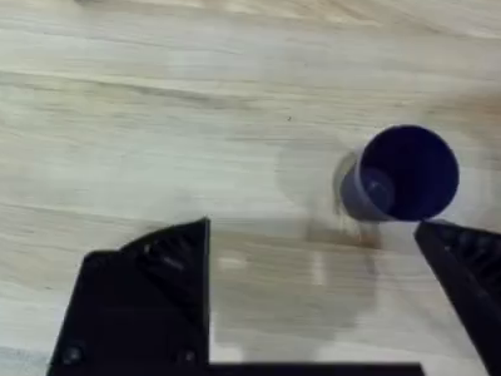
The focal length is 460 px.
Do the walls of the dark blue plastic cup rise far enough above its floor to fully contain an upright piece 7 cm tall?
Yes.
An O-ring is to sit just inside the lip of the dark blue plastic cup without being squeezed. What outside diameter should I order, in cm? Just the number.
7
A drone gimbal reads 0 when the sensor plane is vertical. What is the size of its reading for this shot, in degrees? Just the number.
79
